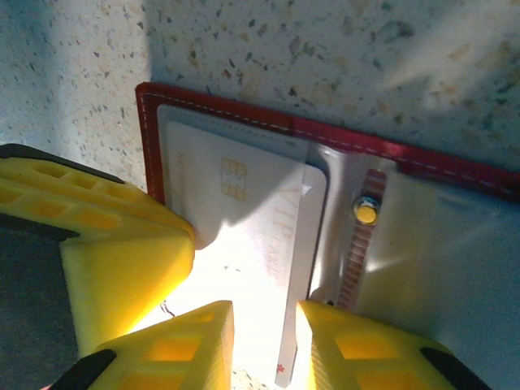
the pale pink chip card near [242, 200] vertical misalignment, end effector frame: Up 3.1 cm.
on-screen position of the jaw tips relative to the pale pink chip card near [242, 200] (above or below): Below.
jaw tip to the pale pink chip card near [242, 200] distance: 3.5 cm.
